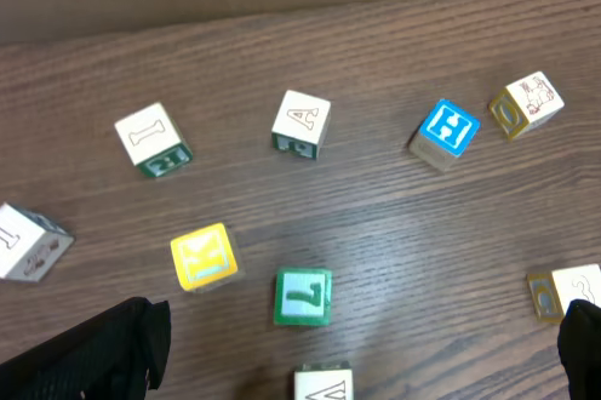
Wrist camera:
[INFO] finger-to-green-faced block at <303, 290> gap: 0.12 m
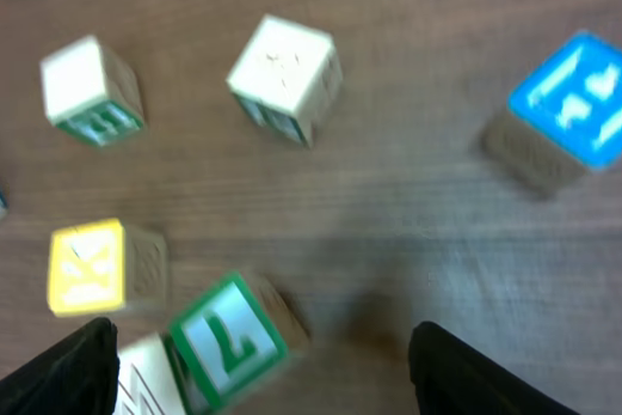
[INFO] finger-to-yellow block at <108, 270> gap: 0.07 m
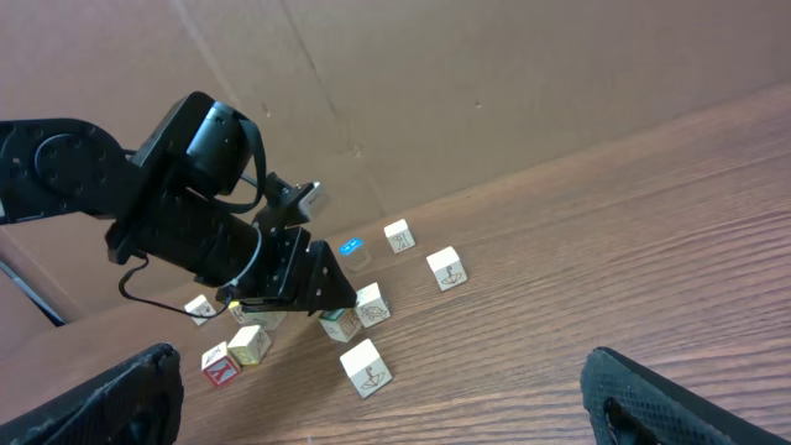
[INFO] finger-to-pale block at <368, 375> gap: 0.26 m
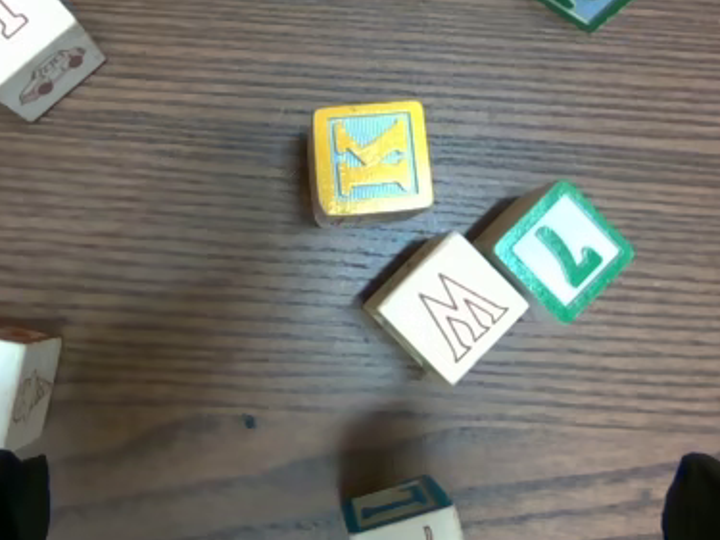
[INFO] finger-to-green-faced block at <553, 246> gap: 0.10 m
